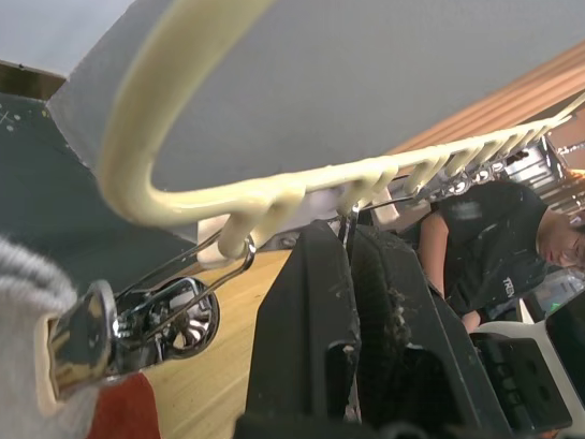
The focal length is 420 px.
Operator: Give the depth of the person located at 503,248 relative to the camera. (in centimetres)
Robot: 112.9
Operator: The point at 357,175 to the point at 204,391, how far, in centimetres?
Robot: 30.7
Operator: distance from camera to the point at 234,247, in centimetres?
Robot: 8.5
